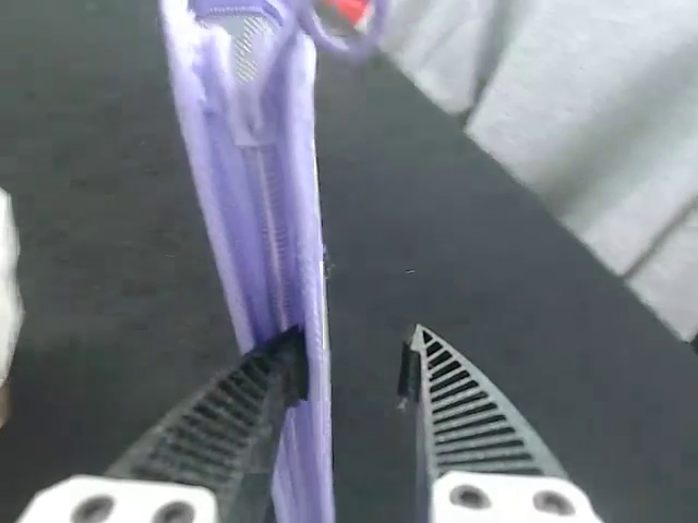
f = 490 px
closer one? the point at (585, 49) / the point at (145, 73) point at (145, 73)
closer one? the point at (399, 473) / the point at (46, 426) point at (46, 426)
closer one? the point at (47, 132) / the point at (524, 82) point at (47, 132)
